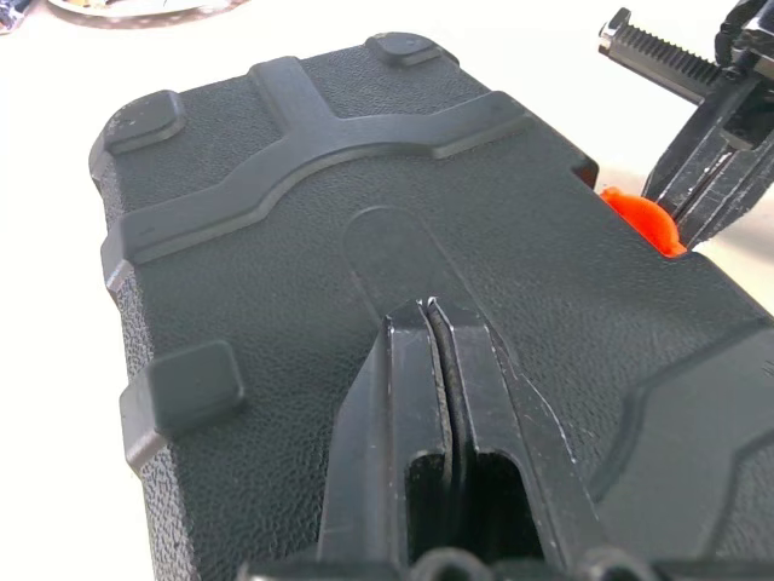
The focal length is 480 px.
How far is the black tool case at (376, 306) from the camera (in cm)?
12.1
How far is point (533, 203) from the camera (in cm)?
13.2
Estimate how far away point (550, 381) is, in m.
0.102
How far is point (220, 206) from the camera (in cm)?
13.1
